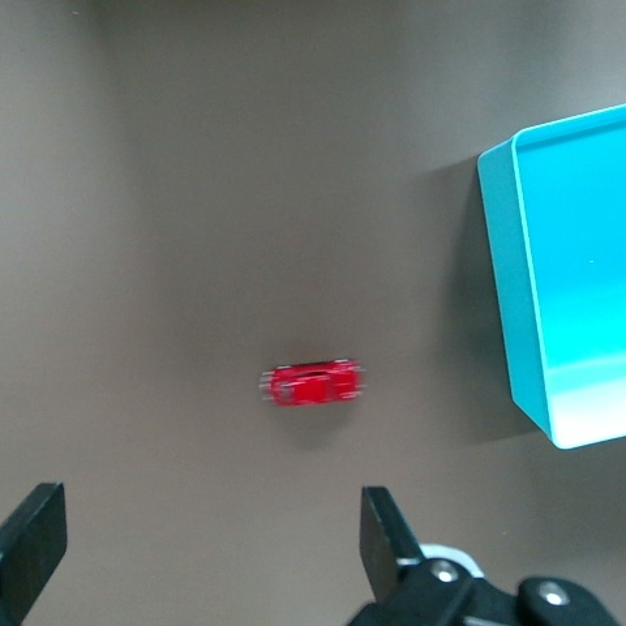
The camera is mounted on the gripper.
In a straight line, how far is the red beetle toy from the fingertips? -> Roughly 0.404 m.
